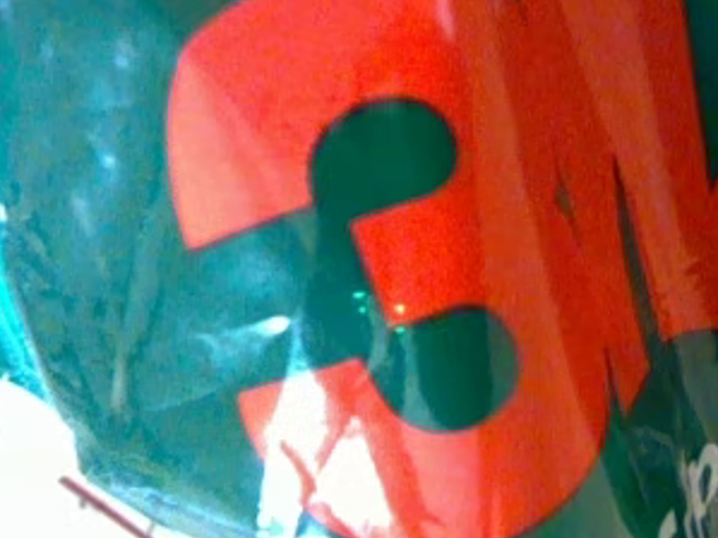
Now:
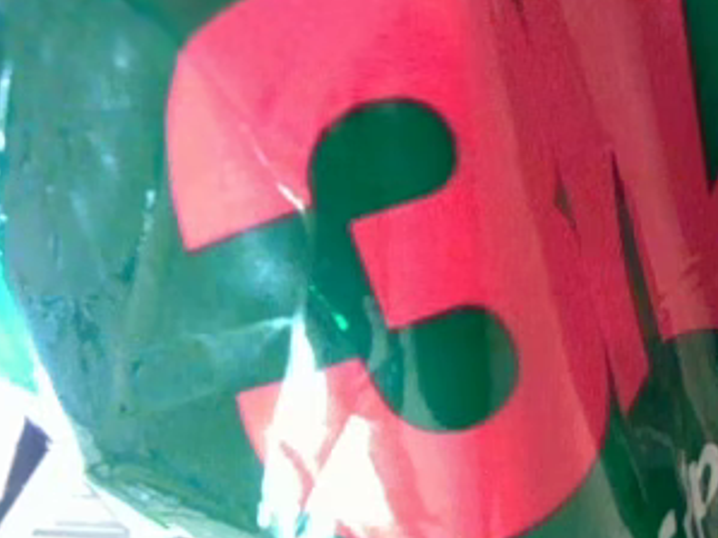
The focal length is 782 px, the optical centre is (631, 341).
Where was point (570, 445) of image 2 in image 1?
moved
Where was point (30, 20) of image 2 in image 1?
moved
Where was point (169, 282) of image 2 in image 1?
moved
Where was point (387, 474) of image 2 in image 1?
moved
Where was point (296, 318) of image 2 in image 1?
moved
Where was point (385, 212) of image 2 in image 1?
moved
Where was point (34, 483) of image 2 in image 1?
out of view
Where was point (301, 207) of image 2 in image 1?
moved
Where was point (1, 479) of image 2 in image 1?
out of view
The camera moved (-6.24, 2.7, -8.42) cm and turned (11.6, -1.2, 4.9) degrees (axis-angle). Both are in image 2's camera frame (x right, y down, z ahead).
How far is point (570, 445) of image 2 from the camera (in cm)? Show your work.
Same point in image 1: it moved, so can't triangulate
Depth ~ 6.0 cm
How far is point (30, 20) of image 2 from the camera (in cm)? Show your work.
Same point in image 1: it moved, so can't triangulate
Depth ~ 4.8 cm
